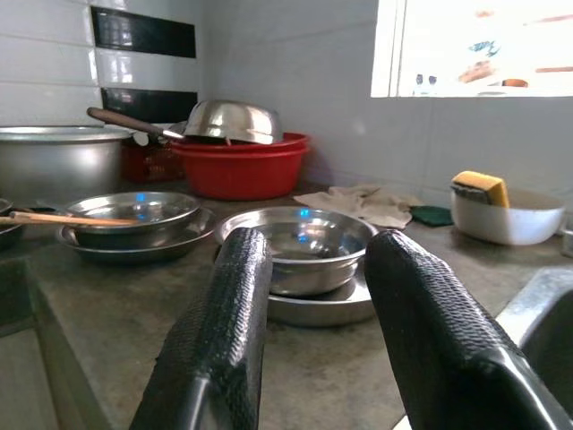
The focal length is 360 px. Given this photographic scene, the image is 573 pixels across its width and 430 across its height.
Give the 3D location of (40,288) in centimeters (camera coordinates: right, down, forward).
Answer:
(-23.5, 7.6, 34.3)

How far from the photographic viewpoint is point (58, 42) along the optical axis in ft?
2.775

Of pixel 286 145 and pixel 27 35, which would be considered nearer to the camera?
pixel 286 145

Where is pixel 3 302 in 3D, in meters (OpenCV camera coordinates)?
(-0.323, 0.106, 0.409)

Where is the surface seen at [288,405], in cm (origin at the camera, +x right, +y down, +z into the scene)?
(0.1, 11.6, 21.3)

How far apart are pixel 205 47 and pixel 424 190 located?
0.769 meters

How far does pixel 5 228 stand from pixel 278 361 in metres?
0.385

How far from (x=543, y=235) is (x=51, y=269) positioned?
1.884ft

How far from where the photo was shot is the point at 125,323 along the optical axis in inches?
11.32

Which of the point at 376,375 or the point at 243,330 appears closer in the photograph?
the point at 243,330

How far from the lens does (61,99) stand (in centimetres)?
87.0

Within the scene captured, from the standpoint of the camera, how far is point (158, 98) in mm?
1003

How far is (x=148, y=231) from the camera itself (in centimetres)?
37.8

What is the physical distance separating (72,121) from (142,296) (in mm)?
752

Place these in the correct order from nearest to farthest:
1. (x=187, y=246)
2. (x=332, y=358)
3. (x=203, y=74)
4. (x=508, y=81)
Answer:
(x=332, y=358), (x=187, y=246), (x=508, y=81), (x=203, y=74)

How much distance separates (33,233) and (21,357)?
0.512ft

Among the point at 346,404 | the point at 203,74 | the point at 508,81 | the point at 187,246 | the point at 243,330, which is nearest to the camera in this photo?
the point at 243,330

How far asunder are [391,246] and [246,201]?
59.5 cm

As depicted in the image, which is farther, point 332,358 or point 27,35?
point 27,35

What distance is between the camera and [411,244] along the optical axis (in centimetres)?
8.5

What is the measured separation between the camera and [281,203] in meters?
0.661

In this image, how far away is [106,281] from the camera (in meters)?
0.355

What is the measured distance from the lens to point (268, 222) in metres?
0.409
